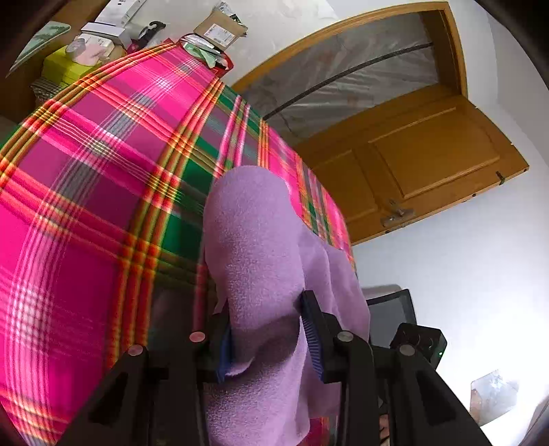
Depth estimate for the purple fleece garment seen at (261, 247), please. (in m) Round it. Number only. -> 0.11
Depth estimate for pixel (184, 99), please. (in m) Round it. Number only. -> 0.23
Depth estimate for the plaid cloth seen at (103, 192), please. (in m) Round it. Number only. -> 0.12
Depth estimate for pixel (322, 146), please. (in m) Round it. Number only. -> 1.46
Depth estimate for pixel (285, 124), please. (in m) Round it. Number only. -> 1.54
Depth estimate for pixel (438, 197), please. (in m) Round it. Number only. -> 0.81
